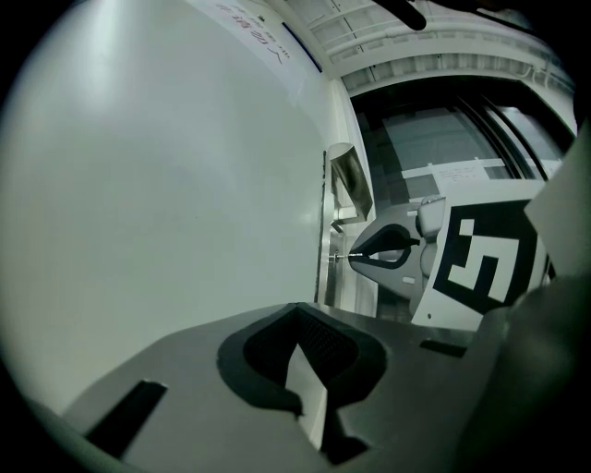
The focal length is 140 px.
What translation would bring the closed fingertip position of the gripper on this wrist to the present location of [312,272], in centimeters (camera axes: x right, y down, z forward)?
(1.2, -0.8, 6.4)

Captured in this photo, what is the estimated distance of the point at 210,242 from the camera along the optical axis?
78mm

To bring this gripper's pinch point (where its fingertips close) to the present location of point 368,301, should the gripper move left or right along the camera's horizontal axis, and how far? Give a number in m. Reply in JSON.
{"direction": "right", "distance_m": 0.143}

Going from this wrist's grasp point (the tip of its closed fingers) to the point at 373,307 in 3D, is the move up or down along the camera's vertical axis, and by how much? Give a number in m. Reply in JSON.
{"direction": "down", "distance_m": 0.106}

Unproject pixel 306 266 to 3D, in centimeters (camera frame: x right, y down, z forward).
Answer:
(1.1, 3.6, 16.3)

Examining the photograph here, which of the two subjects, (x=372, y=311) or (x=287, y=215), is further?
(x=372, y=311)

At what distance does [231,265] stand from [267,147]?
118mm

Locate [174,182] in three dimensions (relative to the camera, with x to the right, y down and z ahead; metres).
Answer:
(-0.070, -0.031, 0.061)

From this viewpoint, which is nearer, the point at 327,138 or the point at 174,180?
the point at 174,180

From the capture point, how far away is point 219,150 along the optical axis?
85 mm

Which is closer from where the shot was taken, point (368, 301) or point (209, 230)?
point (209, 230)

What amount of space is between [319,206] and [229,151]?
147 millimetres

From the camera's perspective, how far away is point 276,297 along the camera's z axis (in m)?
0.120

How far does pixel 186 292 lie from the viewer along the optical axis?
63 millimetres

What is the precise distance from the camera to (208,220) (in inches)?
3.09

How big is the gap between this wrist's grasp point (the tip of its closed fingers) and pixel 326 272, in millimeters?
76

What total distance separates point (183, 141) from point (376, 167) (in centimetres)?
79.3

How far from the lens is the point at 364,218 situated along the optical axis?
0.201 m

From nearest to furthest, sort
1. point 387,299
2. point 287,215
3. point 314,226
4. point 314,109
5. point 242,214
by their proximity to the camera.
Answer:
point 242,214
point 287,215
point 314,226
point 314,109
point 387,299

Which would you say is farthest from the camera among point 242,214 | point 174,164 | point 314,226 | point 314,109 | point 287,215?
point 314,109

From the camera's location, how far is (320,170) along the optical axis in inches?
8.94

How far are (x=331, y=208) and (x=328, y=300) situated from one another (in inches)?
5.28

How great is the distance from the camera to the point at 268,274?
115 mm

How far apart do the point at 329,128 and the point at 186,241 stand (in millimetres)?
396

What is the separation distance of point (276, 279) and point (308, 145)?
205 millimetres

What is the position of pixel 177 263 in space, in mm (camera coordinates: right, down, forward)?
(-65, 15, 61)

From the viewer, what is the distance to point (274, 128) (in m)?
0.137
